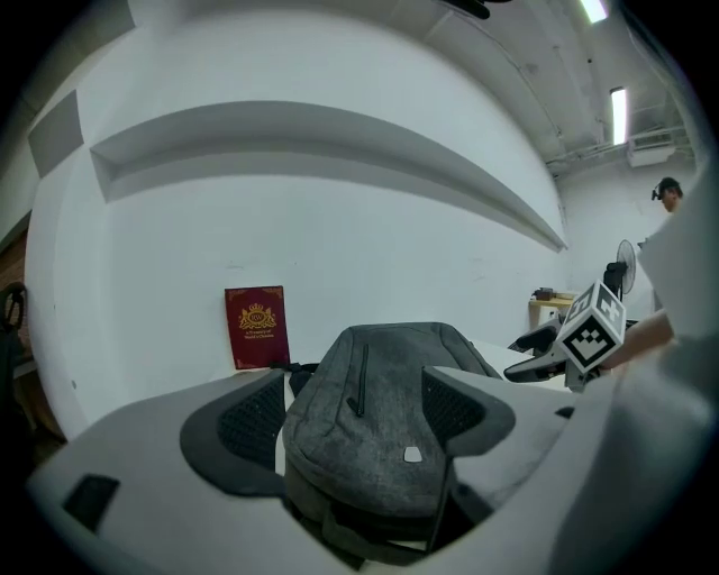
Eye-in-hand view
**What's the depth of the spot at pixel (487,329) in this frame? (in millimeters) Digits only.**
875

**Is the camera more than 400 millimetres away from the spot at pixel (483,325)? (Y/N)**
Y

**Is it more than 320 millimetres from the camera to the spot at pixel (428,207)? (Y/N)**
Y

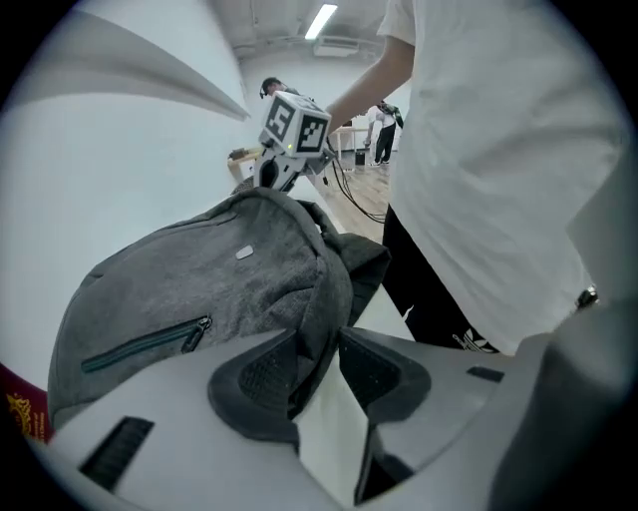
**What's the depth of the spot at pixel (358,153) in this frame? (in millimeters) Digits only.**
2769

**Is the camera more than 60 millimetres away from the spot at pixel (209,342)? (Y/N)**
Y

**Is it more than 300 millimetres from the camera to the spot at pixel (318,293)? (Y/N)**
N

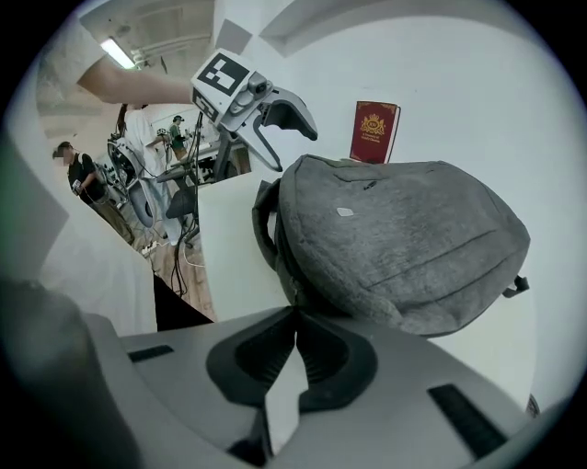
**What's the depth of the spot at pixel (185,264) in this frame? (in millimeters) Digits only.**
1214

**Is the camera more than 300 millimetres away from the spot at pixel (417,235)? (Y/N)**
N

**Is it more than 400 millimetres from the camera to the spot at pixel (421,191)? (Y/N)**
N

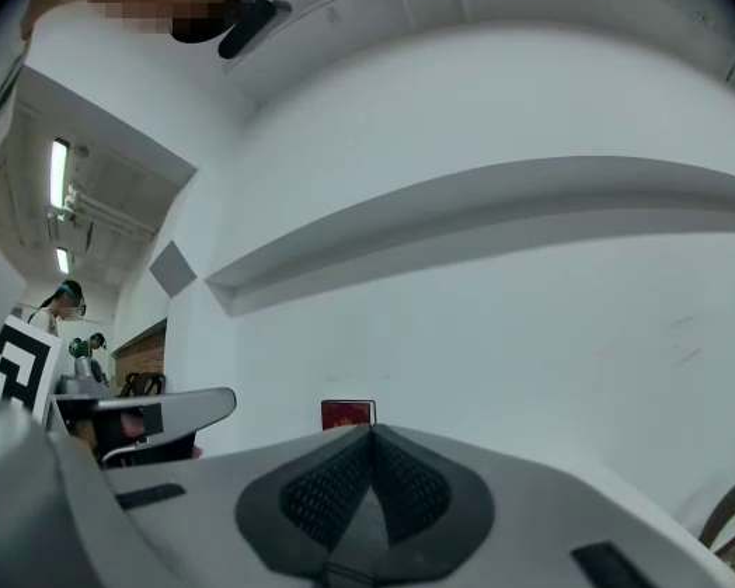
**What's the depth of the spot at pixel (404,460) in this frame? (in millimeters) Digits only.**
70

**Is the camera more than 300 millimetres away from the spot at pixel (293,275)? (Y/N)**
Y

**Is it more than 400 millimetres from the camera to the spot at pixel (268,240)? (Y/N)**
Y

